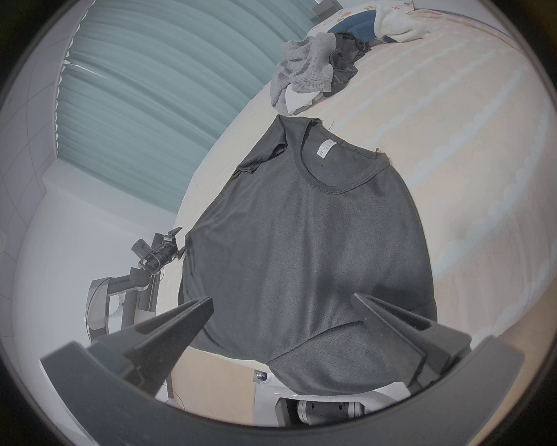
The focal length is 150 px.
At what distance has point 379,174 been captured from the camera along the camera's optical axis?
136mm

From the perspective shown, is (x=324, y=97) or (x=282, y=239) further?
(x=324, y=97)

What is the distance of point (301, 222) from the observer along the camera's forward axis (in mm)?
192

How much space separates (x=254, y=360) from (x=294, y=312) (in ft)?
0.366

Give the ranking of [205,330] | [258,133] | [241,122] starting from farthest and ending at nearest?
1. [241,122]
2. [258,133]
3. [205,330]

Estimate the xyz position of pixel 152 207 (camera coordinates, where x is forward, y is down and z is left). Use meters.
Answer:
(2.091, -0.265, 2.139)

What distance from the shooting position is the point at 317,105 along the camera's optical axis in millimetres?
272

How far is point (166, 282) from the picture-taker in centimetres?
66.5

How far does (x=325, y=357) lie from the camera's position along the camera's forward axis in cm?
11.1

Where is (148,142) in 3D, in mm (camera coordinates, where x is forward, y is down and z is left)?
(1290, -959, 1535)

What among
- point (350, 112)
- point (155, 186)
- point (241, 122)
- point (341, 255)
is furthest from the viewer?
point (155, 186)

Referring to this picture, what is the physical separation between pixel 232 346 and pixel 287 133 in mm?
410

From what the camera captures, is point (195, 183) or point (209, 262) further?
point (195, 183)

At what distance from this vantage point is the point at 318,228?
0.562 ft

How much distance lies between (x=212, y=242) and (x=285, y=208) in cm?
23.5

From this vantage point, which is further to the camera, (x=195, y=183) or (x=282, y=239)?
(x=195, y=183)

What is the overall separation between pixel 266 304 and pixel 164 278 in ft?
2.955

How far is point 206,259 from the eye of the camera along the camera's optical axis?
35.6 centimetres

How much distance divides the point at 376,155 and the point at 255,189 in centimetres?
22.5

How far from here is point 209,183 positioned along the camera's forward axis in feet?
2.170

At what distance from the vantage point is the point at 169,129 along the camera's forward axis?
1.256 m

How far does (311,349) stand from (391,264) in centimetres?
11.4

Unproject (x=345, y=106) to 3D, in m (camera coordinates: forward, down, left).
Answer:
(0.210, -0.206, -0.120)
